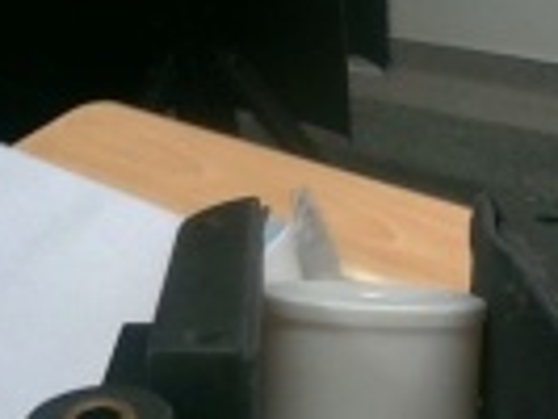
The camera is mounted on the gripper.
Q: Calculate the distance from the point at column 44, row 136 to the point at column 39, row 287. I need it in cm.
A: Roughly 19.9 cm.
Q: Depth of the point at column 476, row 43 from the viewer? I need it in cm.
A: Roughly 187.2 cm.
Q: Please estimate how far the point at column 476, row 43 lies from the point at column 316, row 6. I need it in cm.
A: Roughly 53.5 cm.
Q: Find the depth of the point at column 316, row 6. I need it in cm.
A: Roughly 146.2 cm.
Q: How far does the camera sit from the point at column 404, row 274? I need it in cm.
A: Roughly 44.8 cm.
